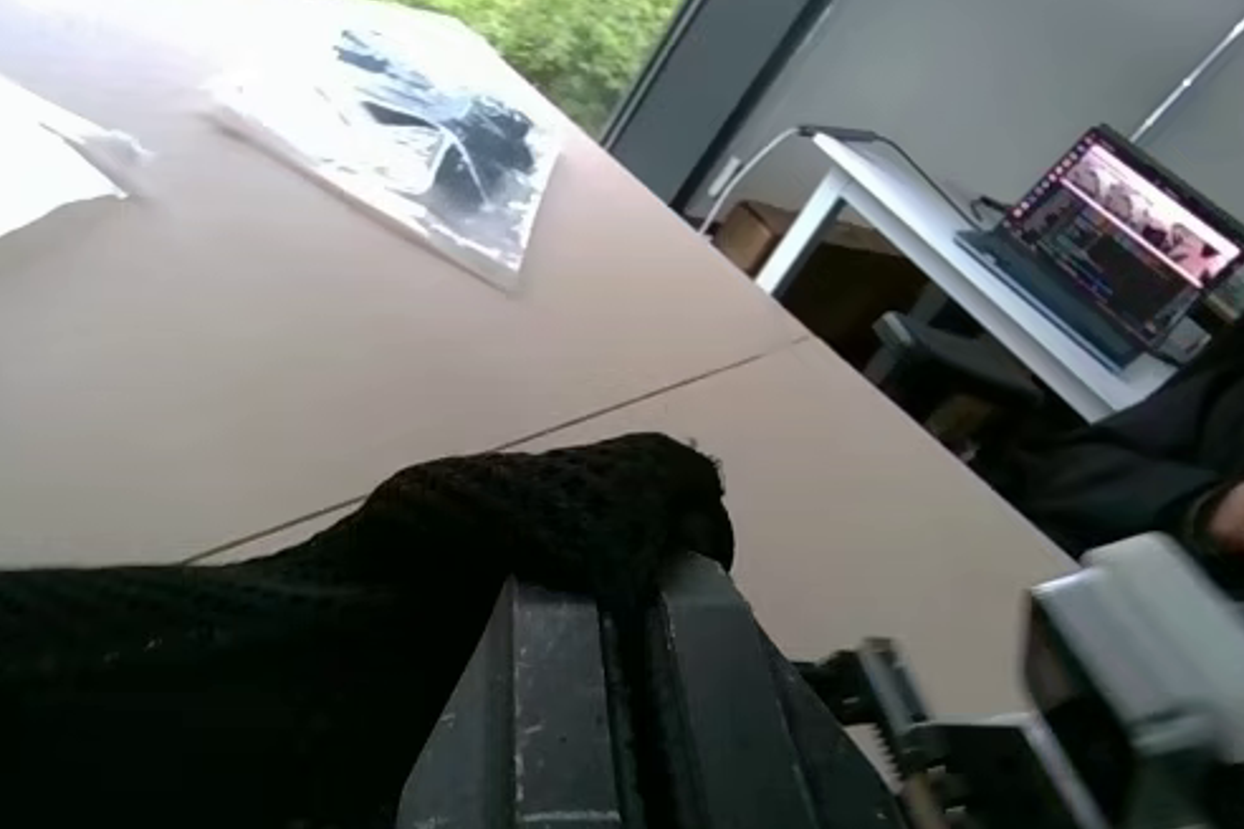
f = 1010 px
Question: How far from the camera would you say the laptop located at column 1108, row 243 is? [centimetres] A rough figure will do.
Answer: The depth is 143 centimetres.

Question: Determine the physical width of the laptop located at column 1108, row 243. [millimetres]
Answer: Maybe 280 millimetres.

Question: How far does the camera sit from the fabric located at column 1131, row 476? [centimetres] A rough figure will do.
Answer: 93 centimetres or so.

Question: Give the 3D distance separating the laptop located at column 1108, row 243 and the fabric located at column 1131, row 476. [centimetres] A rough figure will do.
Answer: 67 centimetres

